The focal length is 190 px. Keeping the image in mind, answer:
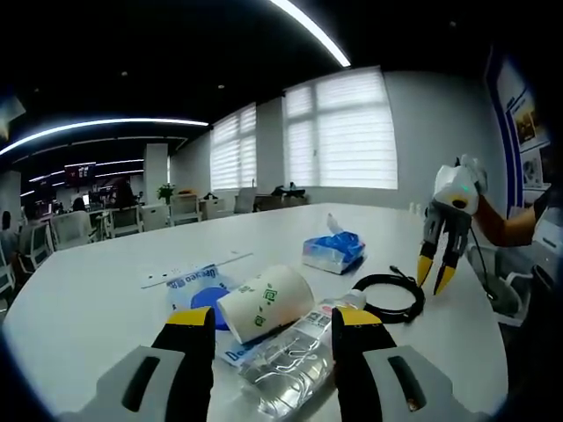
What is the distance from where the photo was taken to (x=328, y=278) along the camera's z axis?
0.344 metres

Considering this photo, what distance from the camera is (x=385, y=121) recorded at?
1.773 metres

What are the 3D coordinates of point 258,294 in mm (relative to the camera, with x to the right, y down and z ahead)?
(-19, 68, 169)

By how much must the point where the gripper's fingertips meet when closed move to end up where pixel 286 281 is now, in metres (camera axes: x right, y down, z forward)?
(0.011, 0.009, 0.059)

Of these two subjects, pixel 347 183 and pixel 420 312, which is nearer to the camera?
pixel 420 312

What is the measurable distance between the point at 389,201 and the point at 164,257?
223.9cm

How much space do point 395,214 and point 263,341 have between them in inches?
47.81

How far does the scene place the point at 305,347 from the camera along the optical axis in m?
0.118

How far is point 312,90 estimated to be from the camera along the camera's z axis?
2305 millimetres

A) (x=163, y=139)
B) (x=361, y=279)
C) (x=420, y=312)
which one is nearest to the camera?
(x=420, y=312)

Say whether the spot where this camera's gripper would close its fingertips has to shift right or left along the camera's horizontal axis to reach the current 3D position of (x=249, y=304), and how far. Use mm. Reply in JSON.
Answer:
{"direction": "left", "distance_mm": 24}

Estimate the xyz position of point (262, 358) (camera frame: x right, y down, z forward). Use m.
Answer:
(-0.011, 0.101, 0.112)

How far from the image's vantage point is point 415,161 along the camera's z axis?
5.313 feet

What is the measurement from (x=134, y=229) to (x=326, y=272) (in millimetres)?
2623

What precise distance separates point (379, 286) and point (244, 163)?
3504 millimetres

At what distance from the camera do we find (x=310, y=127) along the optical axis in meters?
2.469

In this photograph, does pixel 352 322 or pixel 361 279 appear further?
pixel 361 279

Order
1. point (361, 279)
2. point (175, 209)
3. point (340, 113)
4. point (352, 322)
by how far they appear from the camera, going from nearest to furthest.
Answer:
point (352, 322) → point (361, 279) → point (340, 113) → point (175, 209)

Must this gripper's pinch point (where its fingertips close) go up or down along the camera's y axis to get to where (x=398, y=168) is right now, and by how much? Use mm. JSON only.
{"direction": "up", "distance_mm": 690}

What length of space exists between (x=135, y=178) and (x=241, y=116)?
12.639 ft

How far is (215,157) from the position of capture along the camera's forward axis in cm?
411.5

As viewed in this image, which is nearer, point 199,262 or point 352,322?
point 352,322

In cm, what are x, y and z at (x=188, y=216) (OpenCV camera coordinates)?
(-138.2, -9.5, 267.3)

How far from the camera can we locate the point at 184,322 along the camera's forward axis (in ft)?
0.259

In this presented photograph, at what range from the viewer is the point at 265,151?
3.042 meters

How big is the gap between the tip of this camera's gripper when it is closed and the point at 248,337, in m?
0.068

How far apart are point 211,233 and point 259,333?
0.622 m
